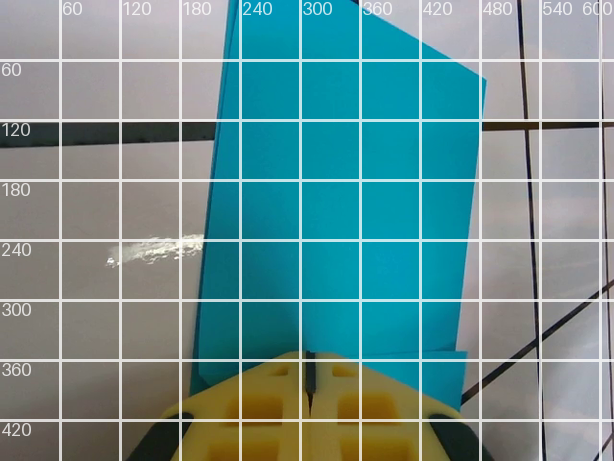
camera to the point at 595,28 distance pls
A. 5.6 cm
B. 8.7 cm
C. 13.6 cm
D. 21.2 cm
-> D.
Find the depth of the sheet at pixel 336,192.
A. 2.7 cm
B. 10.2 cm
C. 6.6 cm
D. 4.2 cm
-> B.
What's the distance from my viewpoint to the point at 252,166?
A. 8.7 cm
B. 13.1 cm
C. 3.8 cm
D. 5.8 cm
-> A.
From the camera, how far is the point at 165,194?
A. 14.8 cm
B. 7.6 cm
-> B.
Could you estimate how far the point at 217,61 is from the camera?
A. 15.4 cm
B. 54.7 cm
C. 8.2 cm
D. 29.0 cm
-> C.
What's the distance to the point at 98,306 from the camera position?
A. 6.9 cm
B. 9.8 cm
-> A.
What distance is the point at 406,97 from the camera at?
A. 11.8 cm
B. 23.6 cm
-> A.
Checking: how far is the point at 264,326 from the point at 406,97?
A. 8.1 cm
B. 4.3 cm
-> A.
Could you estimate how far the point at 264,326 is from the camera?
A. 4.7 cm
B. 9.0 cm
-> B.
